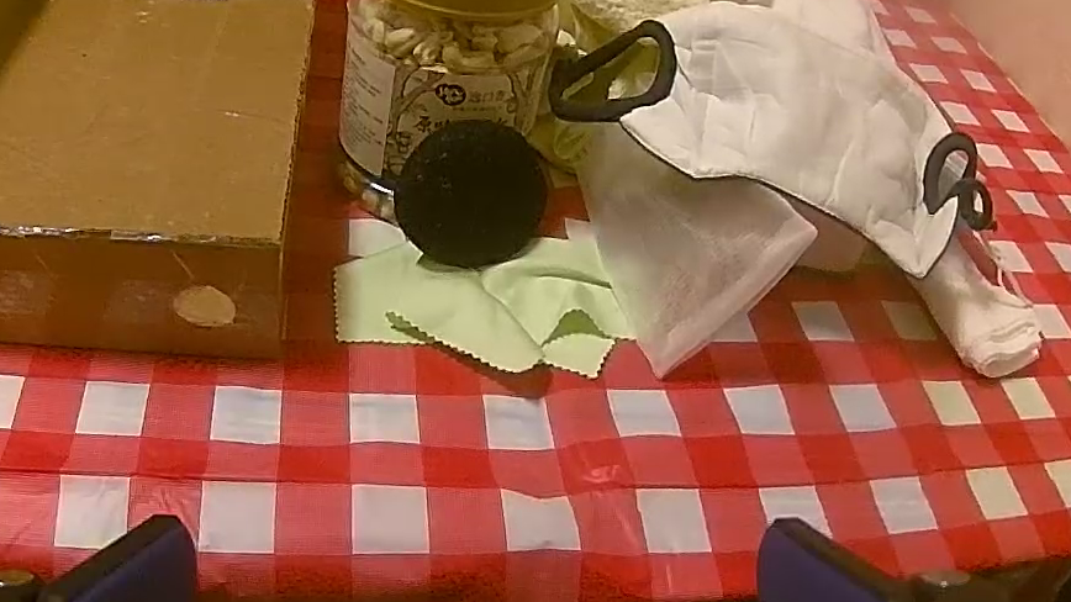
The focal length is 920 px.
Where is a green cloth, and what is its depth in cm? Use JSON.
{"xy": [465, 306], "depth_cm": 39.8}
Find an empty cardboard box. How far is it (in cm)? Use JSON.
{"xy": [95, 140], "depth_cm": 45.7}
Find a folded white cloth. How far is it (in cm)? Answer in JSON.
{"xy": [984, 312], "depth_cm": 42.1}
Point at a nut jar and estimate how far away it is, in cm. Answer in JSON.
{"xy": [459, 41], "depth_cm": 39.0}
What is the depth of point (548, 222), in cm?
46.1
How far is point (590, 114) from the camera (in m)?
0.40
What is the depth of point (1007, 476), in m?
0.38
